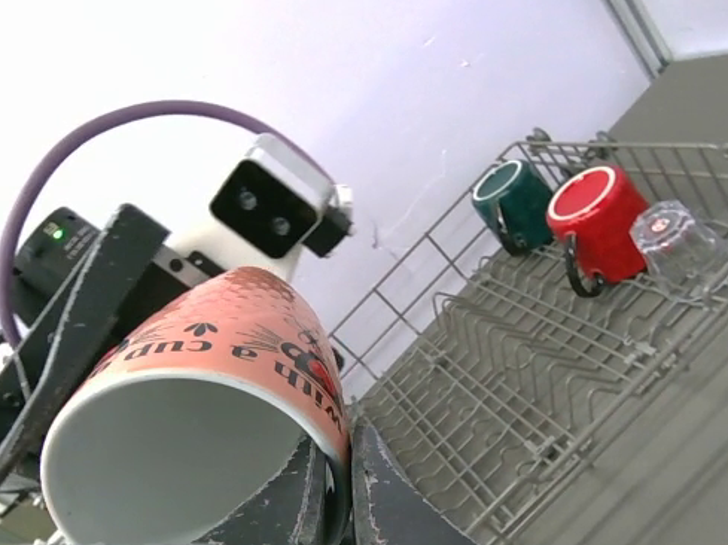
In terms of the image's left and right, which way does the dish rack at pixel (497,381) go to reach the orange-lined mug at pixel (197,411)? left
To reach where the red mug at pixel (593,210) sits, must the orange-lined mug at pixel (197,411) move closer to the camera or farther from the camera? farther
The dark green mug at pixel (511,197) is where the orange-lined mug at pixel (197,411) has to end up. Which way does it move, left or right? right
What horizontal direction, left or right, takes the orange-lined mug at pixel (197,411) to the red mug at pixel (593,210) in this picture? right
